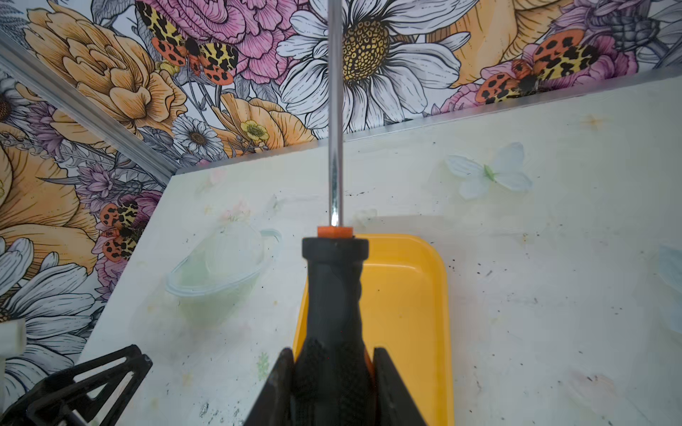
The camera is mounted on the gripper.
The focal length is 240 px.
Work out how much farther the spot at (78, 178) lies from the camera than the black handle @ (334, 295) does. (Unit: cm) No need to be exact. Reply in plain English.
Around 48 cm, I think.
Give the depth of the bin @ (406, 295) relative to the camera. (Unit: cm) No need to be exact. Reply in plain English.
Depth: 31 cm.
camera to the spot at (315, 98) distance pls
(Unit: cm) No need to be exact. Reply in plain English.
Somewhere near 47 cm.
the depth at the spot at (255, 62) in cm? No need to be exact. Reply in plain English.
About 42 cm from the camera.
What's the distance to the spot at (614, 289) from the camera position in cm? No need to be exact. Reply in plain English.
Estimated at 25 cm.
